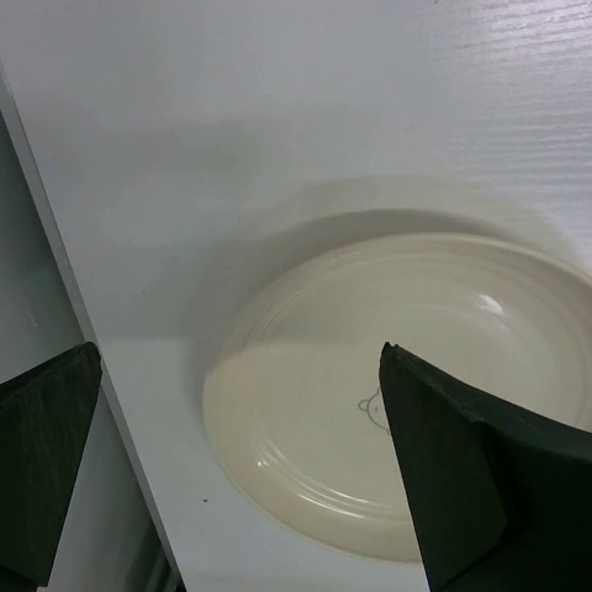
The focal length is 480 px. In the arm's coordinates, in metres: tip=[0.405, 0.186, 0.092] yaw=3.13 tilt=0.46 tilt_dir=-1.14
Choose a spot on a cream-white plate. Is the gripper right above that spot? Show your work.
Cream-white plate: at (506, 317)
Going straight down, the gripper lands at: (279, 263)
Error right in the picture ≈ 0.100 m
Error up in the picture ≈ -0.019 m
Picture right, in the arm's axes = (cos(yaw), sin(yaw)) = (cos(3.13), sin(3.13)) = (-1.000, 0.012)
Picture up, in the arm's axes = (-sin(yaw), cos(yaw)) = (-0.012, -1.000)
Move = error right * picture right + error up * picture up = 0.100 * (-1.000, 0.012) + (-0.019) * (-0.012, -1.000) = (-0.100, 0.020) m
Target = tip + move = (0.405, 0.186) + (-0.100, 0.020) = (0.305, 0.206) m
Distance to move = sqrt((-0.100)^2 + 0.020^2) = 0.102 m
Lined up (within 0.02 m)? 0.102 >= 0.02, so no
